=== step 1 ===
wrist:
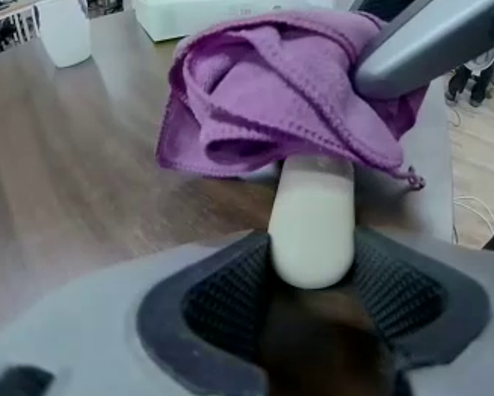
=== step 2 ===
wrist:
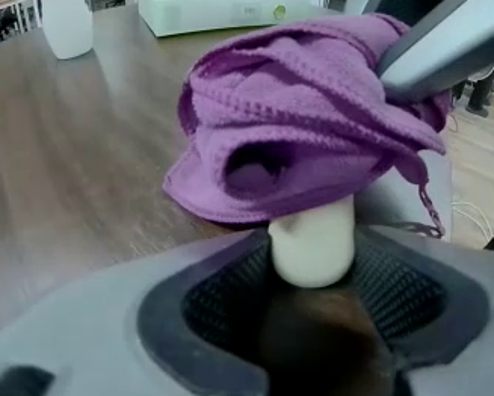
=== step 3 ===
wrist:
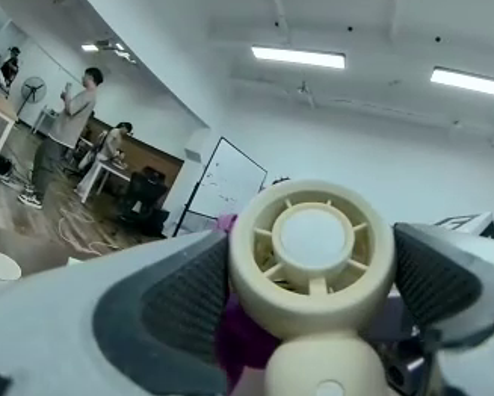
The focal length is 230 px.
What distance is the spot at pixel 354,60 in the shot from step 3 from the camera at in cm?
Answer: 231 centimeters.
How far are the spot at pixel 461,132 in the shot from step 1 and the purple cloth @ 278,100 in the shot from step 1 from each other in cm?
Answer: 209 centimeters.
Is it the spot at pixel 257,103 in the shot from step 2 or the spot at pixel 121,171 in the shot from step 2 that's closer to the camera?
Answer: The spot at pixel 257,103 in the shot from step 2.
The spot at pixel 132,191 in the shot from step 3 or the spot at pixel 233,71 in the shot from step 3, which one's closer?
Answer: The spot at pixel 132,191 in the shot from step 3.
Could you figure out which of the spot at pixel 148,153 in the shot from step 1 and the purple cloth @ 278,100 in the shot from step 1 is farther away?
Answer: The spot at pixel 148,153 in the shot from step 1.
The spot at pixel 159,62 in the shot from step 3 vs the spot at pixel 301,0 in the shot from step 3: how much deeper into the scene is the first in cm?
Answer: 79 centimeters.
